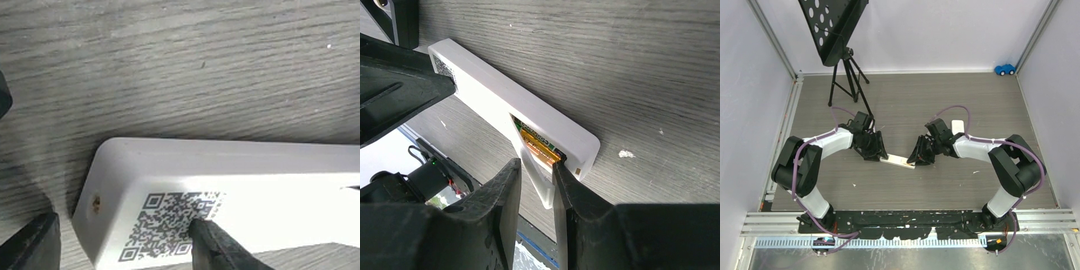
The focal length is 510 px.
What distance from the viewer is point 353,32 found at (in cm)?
17.0

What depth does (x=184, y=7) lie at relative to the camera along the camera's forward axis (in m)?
0.129

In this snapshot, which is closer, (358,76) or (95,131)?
(95,131)

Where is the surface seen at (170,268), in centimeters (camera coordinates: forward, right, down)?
(19.5, -0.4, 5.2)

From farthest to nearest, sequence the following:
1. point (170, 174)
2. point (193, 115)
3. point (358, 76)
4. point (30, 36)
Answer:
point (358, 76)
point (193, 115)
point (170, 174)
point (30, 36)

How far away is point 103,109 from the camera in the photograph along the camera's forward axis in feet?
0.438

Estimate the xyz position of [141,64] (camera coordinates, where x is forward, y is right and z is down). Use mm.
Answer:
(131, -10, -18)

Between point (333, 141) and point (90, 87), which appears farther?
point (333, 141)

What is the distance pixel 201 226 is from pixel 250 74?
2.01 inches

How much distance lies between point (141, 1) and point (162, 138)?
0.145 feet

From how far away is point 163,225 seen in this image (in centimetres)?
14.0

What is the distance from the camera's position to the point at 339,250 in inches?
10.58

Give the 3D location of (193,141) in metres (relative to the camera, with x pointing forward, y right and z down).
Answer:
(0.152, 0.003, 0.002)

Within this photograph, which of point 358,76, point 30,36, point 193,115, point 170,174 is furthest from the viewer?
point 358,76

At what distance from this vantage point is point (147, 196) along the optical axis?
0.425ft

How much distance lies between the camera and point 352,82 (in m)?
0.186

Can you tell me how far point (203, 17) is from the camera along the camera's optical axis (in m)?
0.134

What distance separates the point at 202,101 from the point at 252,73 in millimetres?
18

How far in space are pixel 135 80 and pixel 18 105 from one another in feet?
0.103

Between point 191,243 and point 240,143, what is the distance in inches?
1.38

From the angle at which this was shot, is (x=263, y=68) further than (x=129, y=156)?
Yes

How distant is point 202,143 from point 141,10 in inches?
1.84

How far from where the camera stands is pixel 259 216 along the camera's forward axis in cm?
16.2
